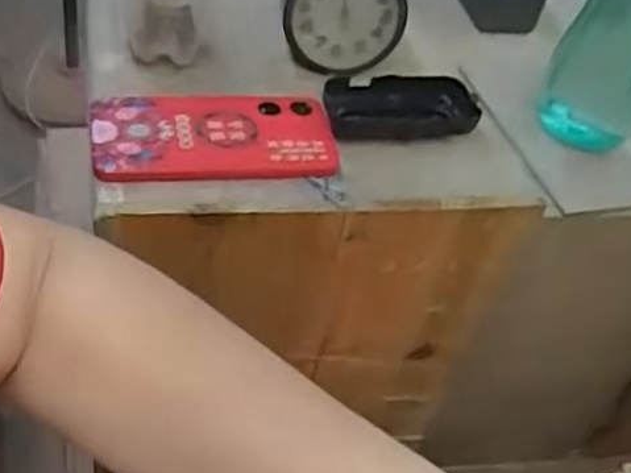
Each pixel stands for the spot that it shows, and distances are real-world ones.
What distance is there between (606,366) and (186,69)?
45.3 cm

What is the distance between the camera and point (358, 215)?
0.52 metres

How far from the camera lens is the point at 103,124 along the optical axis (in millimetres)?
532

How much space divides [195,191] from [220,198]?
0.060 ft

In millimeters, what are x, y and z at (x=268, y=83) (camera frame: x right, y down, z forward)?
(-39, -121, 631)

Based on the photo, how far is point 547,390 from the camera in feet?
2.51

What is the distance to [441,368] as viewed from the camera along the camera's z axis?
2.212 ft

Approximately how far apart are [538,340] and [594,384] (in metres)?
0.11

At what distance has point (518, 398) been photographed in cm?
77.1

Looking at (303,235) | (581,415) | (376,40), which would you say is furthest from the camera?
(581,415)

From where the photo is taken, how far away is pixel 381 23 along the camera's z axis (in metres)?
0.63

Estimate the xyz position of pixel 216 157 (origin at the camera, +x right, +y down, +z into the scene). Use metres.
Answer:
(-0.068, -0.054, 0.539)

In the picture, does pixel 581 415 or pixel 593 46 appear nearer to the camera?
pixel 593 46

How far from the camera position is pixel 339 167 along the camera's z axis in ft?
1.83

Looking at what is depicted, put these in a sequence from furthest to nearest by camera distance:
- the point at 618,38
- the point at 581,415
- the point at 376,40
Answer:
1. the point at 581,415
2. the point at 376,40
3. the point at 618,38

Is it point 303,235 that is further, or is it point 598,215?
point 598,215

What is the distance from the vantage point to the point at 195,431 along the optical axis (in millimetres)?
303

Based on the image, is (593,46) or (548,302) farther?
(548,302)

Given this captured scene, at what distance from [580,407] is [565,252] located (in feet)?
0.84

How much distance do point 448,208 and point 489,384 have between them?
10.38 inches

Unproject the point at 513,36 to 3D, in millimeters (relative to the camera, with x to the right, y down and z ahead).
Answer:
(168, -173, 712)

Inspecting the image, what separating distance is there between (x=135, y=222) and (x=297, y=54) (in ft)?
0.75
